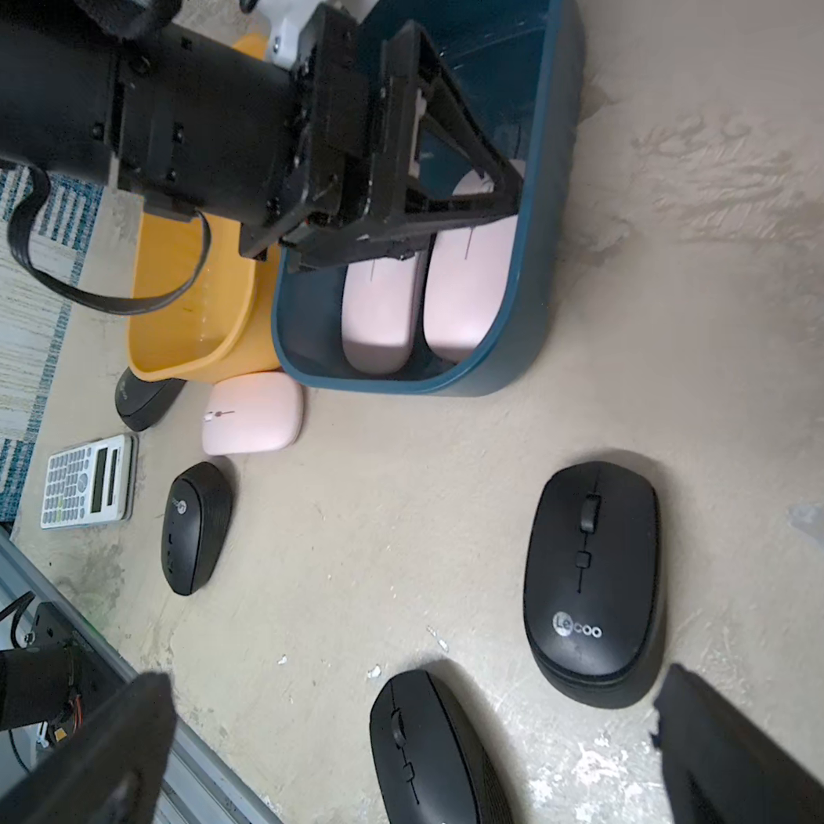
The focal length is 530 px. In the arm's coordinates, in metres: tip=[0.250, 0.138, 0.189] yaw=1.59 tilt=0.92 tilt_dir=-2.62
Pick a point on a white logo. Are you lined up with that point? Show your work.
White logo: pixel (565, 625)
Where the gripper would land if lowered straight down: (612, 649)
Error right in the picture ≈ -0.019 m
Error up in the picture ≈ 0.007 m
Picture right, in the arm's axes = (cos(yaw), sin(yaw)) = (cos(1.59), sin(1.59)) = (-0.019, 1.000)
Picture up, in the arm's axes = (-sin(yaw), cos(yaw)) = (-1.000, -0.019)
Move = error right * picture right + error up * picture up = -0.019 * (-0.019, 1.000) + 0.007 * (-1.000, -0.019) = (-0.007, -0.019) m
Goal = tip + move = (0.250, 0.138) + (-0.007, -0.019) = (0.243, 0.119) m
Length of the move = sqrt((-0.007)^2 + (-0.019)^2) = 0.02025 m
Lined up (within 0.02 m)? 0.02025 >= 0.02, so no
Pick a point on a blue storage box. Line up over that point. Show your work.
Blue storage box: pixel (492, 1)
Where the gripper would land if lowered straight down: (612, 649)
Error right in the picture ≈ -0.031 m
Error up in the picture ≈ 0.341 m
Picture right, in the arm's axes = (cos(yaw), sin(yaw)) = (cos(1.59), sin(1.59)) = (-0.019, 1.000)
Picture up, in the arm's axes = (-sin(yaw), cos(yaw)) = (-1.000, -0.019)
Move = error right * picture right + error up * picture up = -0.031 * (-0.019, 1.000) + 0.341 * (-1.000, -0.019) = (-0.340, -0.037) m
Goal = tip + move = (0.250, 0.138) + (-0.340, -0.037) = (-0.090, 0.101) m
Length of the move = sqrt((-0.340)^2 + (-0.037)^2) = 0.342 m
Lined up already (within 0.02 m)? 0.342 >= 0.02, so no
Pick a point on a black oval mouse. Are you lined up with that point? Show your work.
Black oval mouse: pixel (199, 504)
Where the gripper would land if lowered straight down: (612, 649)
Error right in the picture ≈ -0.298 m
Error up in the picture ≈ 0.079 m
Picture right, in the arm's axes = (cos(yaw), sin(yaw)) = (cos(1.59), sin(1.59)) = (-0.019, 1.000)
Picture up, in the arm's axes = (-sin(yaw), cos(yaw)) = (-1.000, -0.019)
Move = error right * picture right + error up * picture up = -0.298 * (-0.019, 1.000) + 0.079 * (-1.000, -0.019) = (-0.073, -0.300) m
Goal = tip + move = (0.250, 0.138) + (-0.073, -0.300) = (0.177, -0.162) m
Length of the move = sqrt((-0.073)^2 + (-0.300)^2) = 0.309 m
Lined up (within 0.02 m)? 0.309 >= 0.02, so no
